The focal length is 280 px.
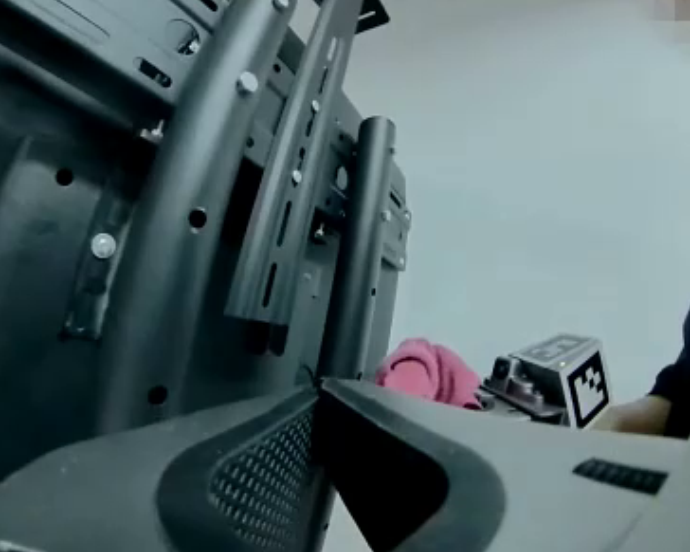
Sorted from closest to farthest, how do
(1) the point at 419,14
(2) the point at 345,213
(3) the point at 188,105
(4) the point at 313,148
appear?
1. (3) the point at 188,105
2. (4) the point at 313,148
3. (2) the point at 345,213
4. (1) the point at 419,14

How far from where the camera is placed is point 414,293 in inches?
33.99

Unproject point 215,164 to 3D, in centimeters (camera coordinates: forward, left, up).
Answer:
(13.3, 6.8, 5.9)

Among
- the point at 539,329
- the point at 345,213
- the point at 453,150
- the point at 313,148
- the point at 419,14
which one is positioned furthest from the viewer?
the point at 419,14

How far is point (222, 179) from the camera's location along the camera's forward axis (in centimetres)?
14.1

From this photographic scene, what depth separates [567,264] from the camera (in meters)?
0.651

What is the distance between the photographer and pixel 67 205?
130mm

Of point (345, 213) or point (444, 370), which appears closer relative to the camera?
point (444, 370)

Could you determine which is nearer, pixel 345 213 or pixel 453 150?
pixel 345 213

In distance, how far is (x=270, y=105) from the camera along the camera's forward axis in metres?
0.222

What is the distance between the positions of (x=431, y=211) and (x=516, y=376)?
0.708 m

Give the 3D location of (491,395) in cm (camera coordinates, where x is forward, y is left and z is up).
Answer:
(24.5, -13.6, -11.1)

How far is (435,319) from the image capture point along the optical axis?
81.6cm

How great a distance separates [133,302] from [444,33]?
1.401 meters

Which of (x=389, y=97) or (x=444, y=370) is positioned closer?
(x=444, y=370)

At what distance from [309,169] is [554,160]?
806mm

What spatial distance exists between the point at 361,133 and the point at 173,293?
0.290 meters

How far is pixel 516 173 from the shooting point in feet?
2.461

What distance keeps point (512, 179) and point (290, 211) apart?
778 mm

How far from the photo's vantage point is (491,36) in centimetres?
81.8

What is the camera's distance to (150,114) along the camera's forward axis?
14.5 cm

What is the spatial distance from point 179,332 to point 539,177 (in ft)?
3.013

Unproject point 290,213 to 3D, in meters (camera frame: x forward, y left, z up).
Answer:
(0.240, 0.046, 0.054)
